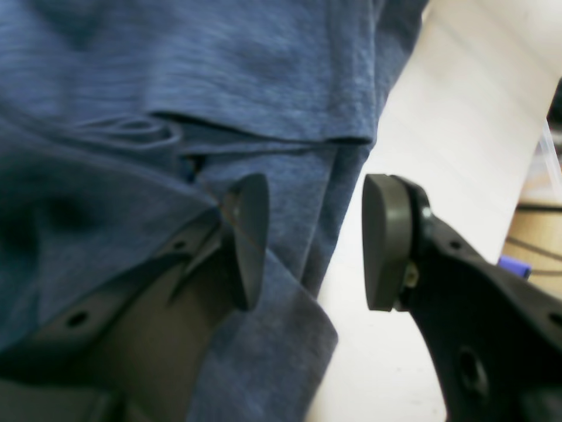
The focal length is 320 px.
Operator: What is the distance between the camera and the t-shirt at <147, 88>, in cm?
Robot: 12.2
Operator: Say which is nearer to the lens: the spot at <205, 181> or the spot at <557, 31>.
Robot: spot at <205, 181>
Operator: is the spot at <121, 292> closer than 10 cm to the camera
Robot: yes
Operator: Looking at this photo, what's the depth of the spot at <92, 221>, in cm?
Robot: 11.7
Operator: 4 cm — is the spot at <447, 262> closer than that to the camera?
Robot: no
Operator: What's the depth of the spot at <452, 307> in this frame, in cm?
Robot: 7.4
